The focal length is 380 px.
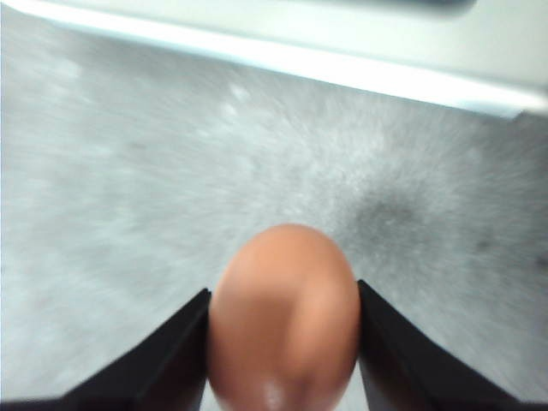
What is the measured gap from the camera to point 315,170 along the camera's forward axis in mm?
198

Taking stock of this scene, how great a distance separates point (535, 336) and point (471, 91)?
10.5 cm

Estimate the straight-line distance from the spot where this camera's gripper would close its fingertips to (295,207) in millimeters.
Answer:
80

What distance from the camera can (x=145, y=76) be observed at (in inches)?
9.32

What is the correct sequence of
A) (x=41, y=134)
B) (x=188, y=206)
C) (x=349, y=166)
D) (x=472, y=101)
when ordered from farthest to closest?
(x=41, y=134), (x=188, y=206), (x=349, y=166), (x=472, y=101)

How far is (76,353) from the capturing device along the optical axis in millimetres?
219

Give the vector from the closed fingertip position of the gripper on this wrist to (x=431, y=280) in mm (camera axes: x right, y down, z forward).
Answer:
(67, 5, 52)

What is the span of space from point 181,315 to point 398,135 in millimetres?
137

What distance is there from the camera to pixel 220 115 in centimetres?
21.9

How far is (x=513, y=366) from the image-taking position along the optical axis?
161mm

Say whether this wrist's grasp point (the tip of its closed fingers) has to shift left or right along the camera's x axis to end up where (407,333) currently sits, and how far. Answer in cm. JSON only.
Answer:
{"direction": "right", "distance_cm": 2.8}

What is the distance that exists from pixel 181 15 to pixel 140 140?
0.255 ft

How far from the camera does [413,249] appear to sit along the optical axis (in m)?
0.179

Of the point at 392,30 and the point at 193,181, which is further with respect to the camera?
the point at 193,181

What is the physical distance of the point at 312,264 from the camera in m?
0.100

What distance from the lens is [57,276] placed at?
0.230 meters

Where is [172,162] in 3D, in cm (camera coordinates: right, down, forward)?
(-6.2, -2.4, 22.2)

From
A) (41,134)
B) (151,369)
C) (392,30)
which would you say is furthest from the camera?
(41,134)

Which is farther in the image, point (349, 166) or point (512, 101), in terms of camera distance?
point (349, 166)

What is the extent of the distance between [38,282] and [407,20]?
9.46 inches

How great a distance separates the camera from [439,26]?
12.7 centimetres

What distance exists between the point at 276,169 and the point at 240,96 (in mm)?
49

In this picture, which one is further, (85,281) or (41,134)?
(41,134)

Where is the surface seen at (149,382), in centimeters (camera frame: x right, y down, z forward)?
(-2.4, 3.3, 7.2)

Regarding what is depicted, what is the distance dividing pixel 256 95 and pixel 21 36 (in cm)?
18.8

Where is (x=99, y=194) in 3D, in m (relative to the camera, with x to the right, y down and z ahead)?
(-0.108, -0.006, 0.232)

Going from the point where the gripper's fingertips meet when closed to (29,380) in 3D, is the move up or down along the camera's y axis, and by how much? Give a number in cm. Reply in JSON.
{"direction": "down", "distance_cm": 7.3}
